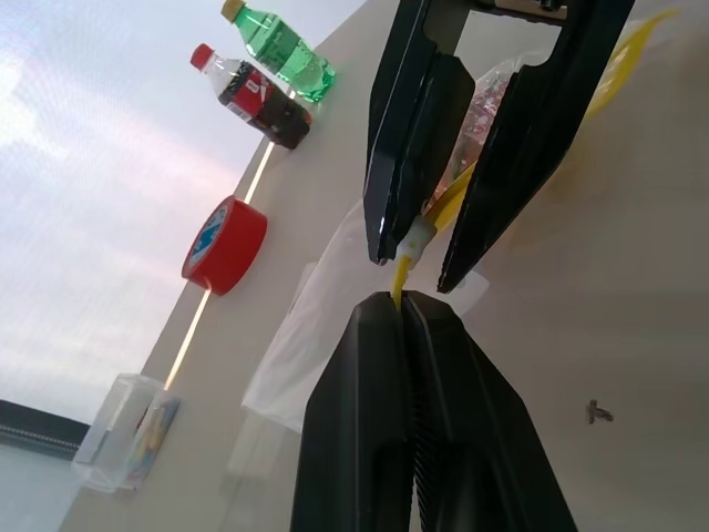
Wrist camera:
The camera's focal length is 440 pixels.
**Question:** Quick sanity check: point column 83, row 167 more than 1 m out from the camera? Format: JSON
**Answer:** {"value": false}

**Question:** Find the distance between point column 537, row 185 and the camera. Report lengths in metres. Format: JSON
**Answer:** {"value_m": 0.102}

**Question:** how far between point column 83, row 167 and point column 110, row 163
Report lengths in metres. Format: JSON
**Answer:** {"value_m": 0.044}

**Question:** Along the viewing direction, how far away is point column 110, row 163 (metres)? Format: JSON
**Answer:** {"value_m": 0.789}

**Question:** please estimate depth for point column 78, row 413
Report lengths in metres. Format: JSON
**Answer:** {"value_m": 0.775}

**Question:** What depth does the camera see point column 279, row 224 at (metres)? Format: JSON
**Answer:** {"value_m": 0.504}

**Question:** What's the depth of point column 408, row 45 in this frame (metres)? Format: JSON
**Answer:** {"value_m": 0.101}

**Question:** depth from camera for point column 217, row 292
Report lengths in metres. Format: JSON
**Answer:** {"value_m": 0.520}

